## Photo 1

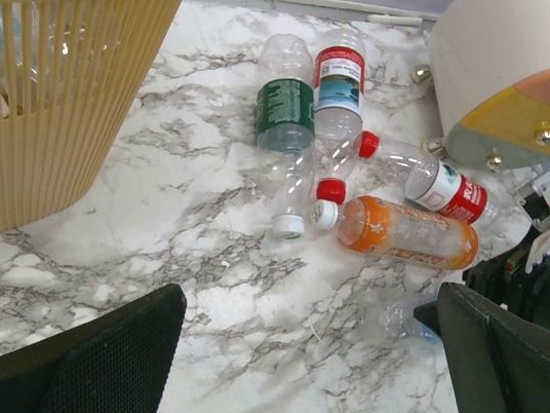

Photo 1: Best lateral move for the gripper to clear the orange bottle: left.
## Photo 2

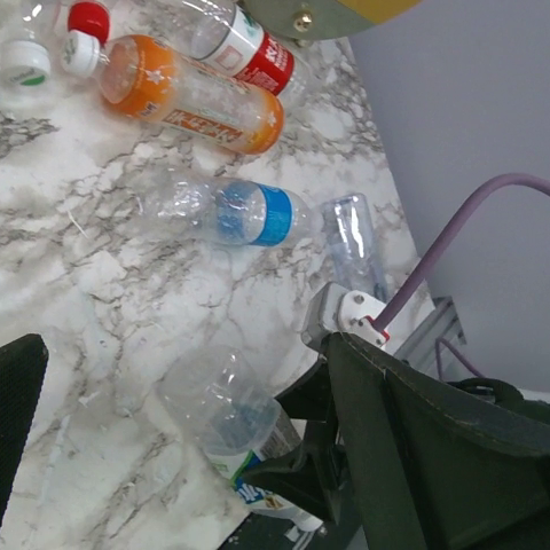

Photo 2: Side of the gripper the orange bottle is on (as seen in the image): left
